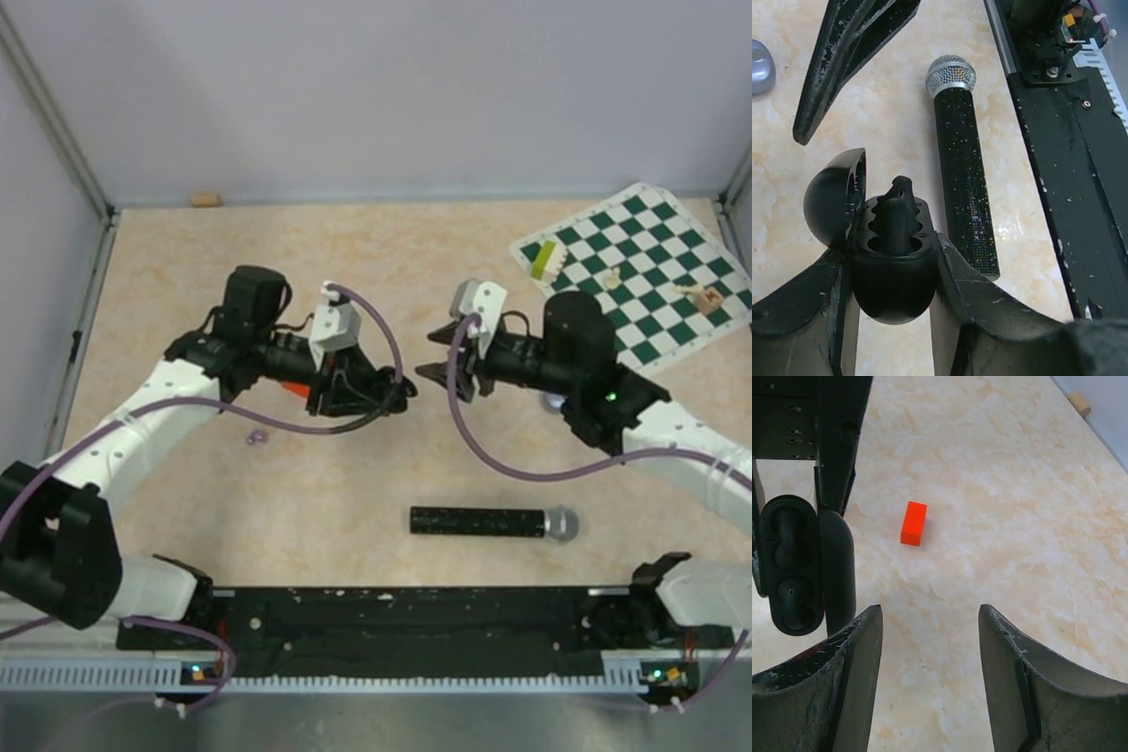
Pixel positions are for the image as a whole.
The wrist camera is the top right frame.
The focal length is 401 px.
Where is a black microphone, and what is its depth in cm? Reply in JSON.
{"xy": [961, 183], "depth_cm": 35.4}
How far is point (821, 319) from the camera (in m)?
0.073
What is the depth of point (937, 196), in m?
0.383
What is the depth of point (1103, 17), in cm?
51.3
